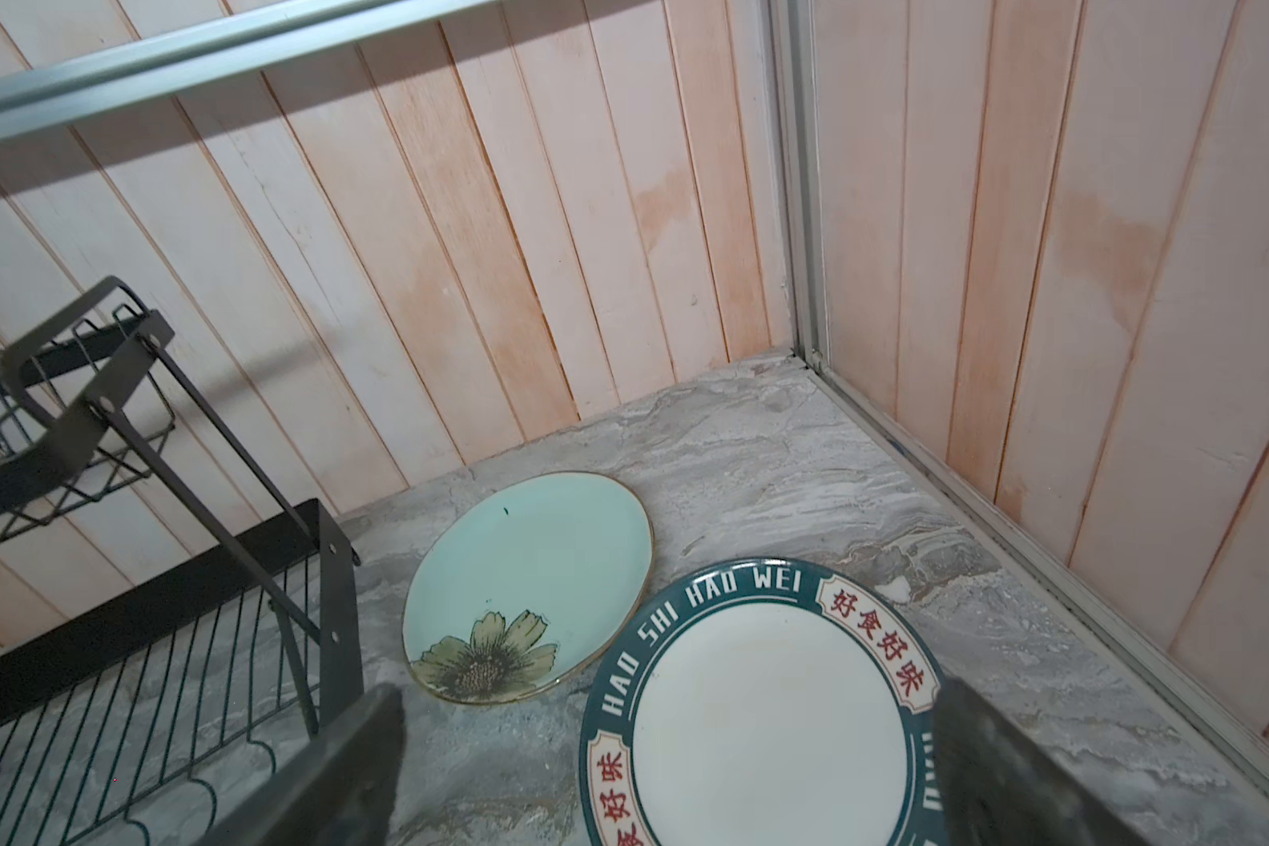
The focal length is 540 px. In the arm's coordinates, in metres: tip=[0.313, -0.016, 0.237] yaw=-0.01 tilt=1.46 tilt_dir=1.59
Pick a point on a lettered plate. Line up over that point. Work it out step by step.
Lettered plate: at (759, 779)
Where the gripper would land: below the picture
Error right in the picture ≈ -0.003 m
Error up in the picture ≈ 0.087 m
Picture right, in the arm's axes = (cos(yaw), sin(yaw)) = (cos(-0.01), sin(-0.01)) = (1.000, -0.010)
Picture up, in the arm's axes = (-sin(yaw), cos(yaw)) = (0.010, 1.000)
Move = error right × picture right + error up × picture up = -0.003 × (1.000, -0.010) + 0.087 × (0.010, 1.000) = (-0.002, 0.087) m
Target = tip + move = (0.313, -0.016) + (-0.002, 0.087) = (0.311, 0.071) m
Length of the move = √((-0.002)² + 0.087²) = 0.087 m
Already lined up (within 0.02 m)? 0.087 ≥ 0.02, so no
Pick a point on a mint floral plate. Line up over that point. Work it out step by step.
Mint floral plate: at (529, 579)
Where the gripper would land: below the picture
Error right in the picture ≈ -0.160 m
Error up in the picture ≈ 0.235 m
Picture right, in the arm's axes = (cos(yaw), sin(yaw)) = (cos(-0.01), sin(-0.01)) = (1.000, -0.010)
Picture up, in the arm's axes = (-sin(yaw), cos(yaw)) = (0.010, 1.000)
Move = error right × picture right + error up × picture up = -0.160 × (1.000, -0.010) + 0.235 × (0.010, 1.000) = (-0.158, 0.237) m
Target = tip + move = (0.313, -0.016) + (-0.158, 0.237) = (0.155, 0.221) m
Length of the move = √((-0.158)² + 0.237²) = 0.285 m
Already lined up (within 0.02 m)? 0.285 ≥ 0.02, so no
